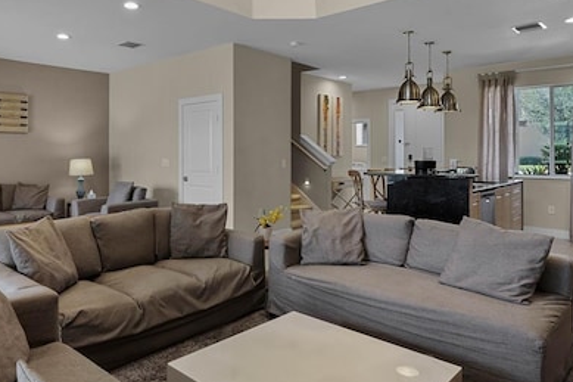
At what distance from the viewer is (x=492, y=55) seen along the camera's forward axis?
7006mm

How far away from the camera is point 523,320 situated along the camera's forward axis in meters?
2.61

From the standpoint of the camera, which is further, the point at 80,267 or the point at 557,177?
the point at 557,177

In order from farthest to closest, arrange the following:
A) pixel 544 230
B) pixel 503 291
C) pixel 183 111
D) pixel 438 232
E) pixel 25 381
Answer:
pixel 544 230, pixel 183 111, pixel 438 232, pixel 503 291, pixel 25 381

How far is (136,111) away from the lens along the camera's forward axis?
23.9ft

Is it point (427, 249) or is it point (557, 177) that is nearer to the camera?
point (427, 249)

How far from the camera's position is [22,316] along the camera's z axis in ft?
6.37

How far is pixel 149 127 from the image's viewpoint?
7.08m

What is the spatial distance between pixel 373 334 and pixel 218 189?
138 inches

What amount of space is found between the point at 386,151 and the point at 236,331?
7779 mm

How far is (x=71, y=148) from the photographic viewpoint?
7.32 m

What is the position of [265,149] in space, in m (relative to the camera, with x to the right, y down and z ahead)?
(-0.33, -0.62, 6.41)

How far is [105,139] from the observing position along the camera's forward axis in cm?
777

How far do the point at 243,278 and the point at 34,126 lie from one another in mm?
5349

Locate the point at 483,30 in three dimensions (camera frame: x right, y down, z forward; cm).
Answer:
(236, -197, 552)

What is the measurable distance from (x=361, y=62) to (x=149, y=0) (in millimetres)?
4193

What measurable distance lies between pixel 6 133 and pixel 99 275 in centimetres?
474

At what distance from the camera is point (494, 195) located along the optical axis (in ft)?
20.2

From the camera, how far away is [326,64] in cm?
741

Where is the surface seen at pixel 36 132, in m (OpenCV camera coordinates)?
(-4.21, -0.98, 6.80)

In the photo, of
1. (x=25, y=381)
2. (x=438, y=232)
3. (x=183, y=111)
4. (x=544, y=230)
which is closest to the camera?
(x=25, y=381)

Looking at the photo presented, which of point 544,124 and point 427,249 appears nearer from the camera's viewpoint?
point 427,249

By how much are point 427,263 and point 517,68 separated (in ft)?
18.7
